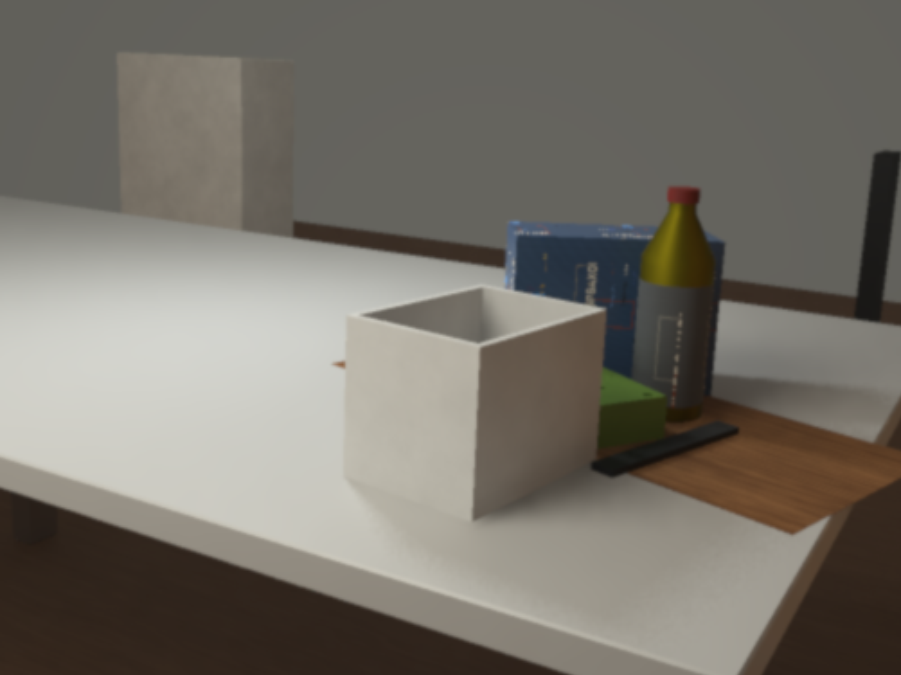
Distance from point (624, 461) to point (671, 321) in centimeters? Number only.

16.4

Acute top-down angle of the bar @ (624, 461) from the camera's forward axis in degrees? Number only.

48

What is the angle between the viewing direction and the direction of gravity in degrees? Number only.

76

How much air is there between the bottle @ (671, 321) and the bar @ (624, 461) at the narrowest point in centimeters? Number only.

2.5

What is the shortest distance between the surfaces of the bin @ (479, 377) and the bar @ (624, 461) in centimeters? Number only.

0.9

